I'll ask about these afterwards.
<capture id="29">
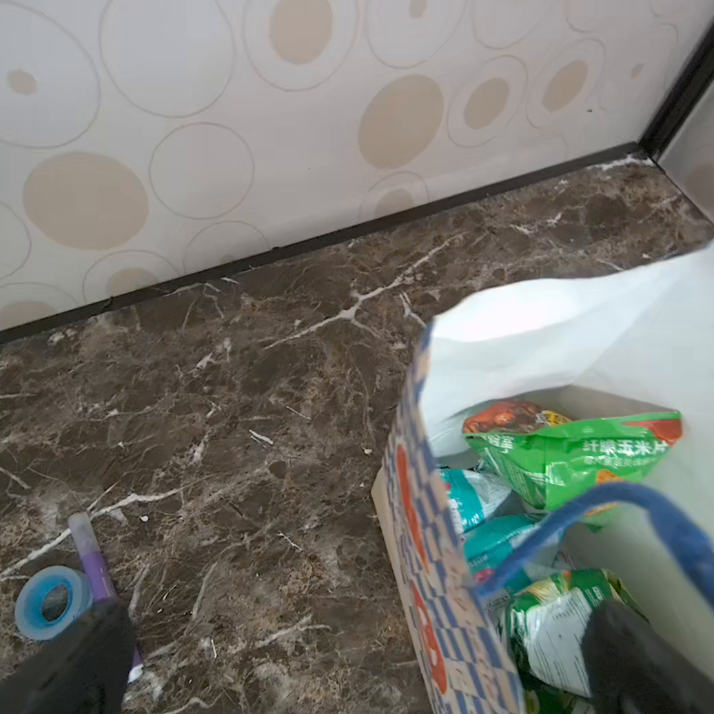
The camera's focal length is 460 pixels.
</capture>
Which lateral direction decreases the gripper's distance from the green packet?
right
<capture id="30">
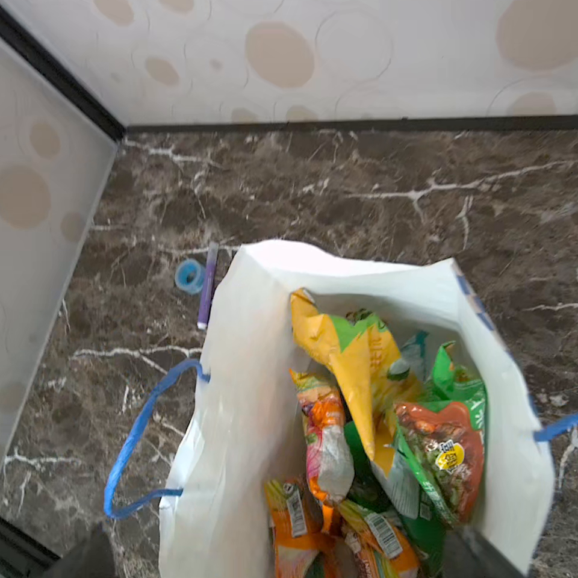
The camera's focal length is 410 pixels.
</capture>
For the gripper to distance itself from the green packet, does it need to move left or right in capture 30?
left
